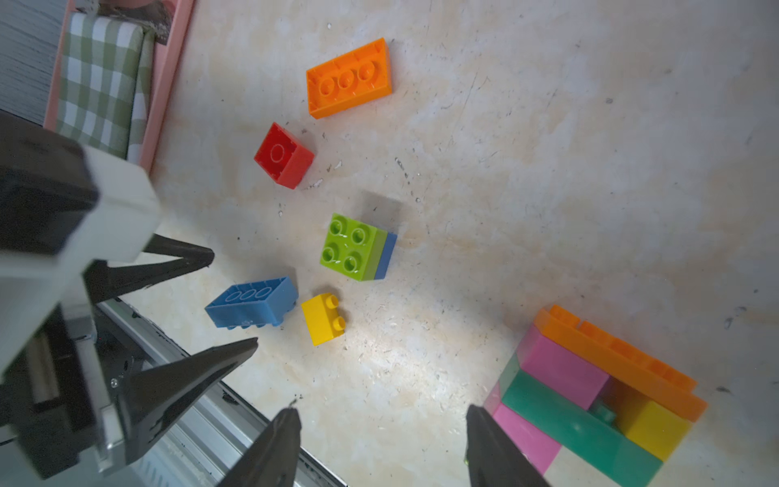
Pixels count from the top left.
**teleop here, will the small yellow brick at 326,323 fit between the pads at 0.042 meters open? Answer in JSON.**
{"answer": true}

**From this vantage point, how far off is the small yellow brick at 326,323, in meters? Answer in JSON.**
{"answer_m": 0.194}

